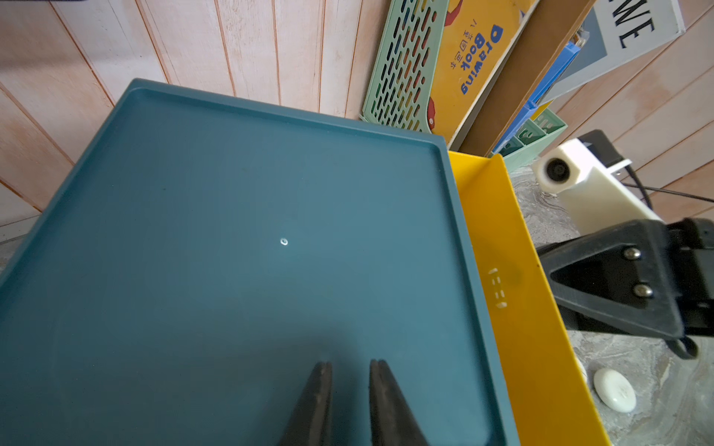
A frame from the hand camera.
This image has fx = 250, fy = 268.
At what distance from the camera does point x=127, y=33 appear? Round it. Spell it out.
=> twenty-six centimetres
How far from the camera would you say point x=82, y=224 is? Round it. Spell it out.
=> eleven centimetres
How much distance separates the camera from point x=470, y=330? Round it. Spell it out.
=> twelve centimetres
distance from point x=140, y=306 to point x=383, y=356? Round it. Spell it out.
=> ten centimetres
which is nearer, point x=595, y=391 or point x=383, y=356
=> point x=383, y=356
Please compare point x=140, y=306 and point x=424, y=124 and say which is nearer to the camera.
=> point x=140, y=306
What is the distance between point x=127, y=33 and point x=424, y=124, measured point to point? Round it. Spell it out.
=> thirty-eight centimetres
